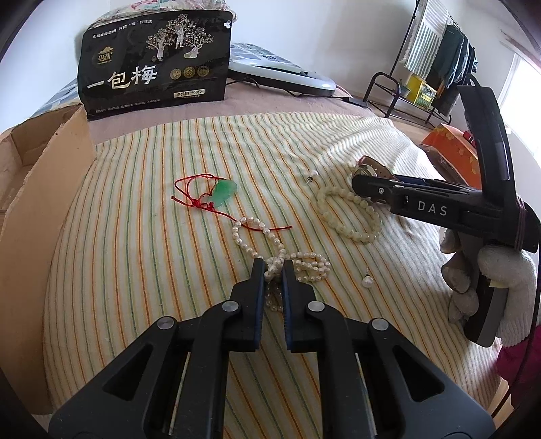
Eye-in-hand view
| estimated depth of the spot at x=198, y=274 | 11.4cm |
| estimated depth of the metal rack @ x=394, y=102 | 132.0cm |
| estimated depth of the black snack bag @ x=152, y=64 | 19.8cm |
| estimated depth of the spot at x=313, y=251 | 14.1cm |
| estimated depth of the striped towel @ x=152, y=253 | 11.4cm |
